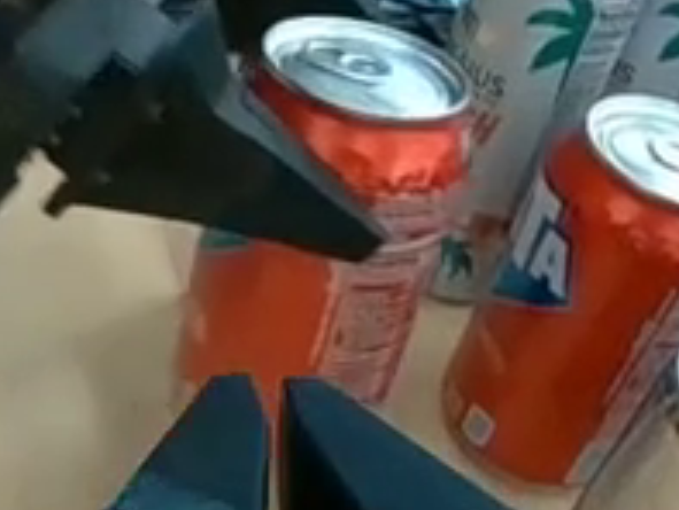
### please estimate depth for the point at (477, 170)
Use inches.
16.1 inches.

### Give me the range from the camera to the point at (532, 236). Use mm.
344 millimetres.

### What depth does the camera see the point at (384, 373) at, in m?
0.337 metres.

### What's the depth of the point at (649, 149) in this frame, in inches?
13.2 inches.

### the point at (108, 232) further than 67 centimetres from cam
No.

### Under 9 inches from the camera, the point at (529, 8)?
No.

